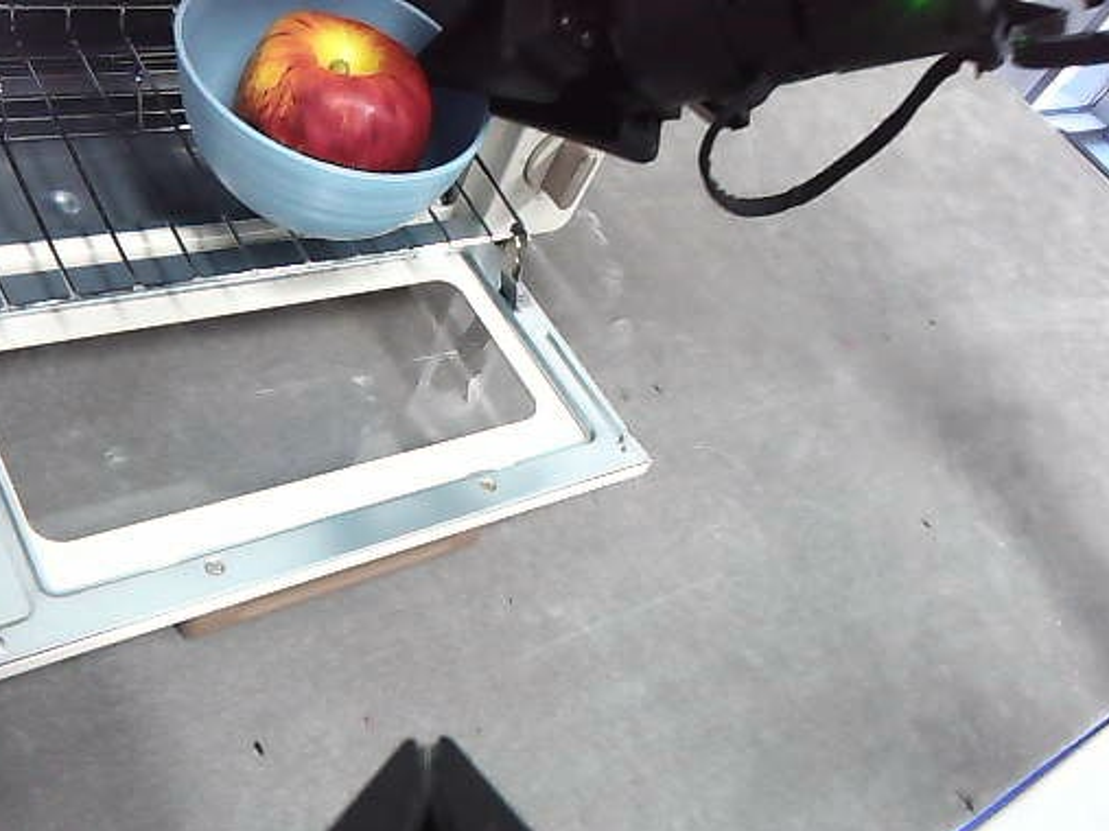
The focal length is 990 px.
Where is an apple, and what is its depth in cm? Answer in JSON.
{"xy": [333, 88], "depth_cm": 35.5}
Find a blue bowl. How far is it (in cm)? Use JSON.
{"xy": [318, 197], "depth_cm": 36.2}
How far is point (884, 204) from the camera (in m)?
0.743
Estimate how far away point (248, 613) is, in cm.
39.4
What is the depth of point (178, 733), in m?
0.360
